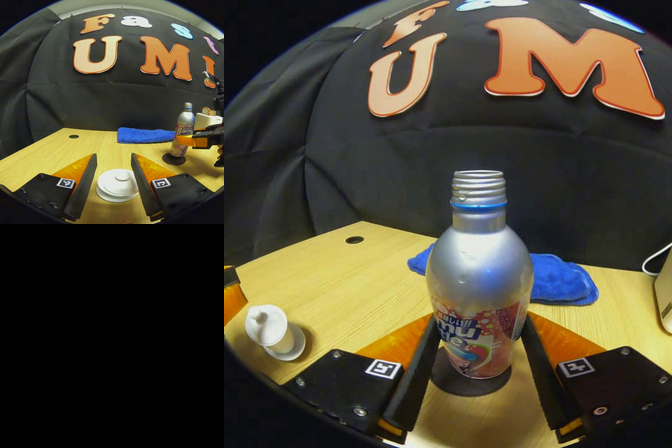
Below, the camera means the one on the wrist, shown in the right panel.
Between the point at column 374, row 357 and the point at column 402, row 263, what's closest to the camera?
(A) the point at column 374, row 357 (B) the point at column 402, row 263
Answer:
A
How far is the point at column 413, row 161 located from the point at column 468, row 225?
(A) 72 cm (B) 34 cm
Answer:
B
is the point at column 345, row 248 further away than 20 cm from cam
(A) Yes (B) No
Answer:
A
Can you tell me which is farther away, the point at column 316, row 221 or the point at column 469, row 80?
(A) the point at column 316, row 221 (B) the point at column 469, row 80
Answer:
A
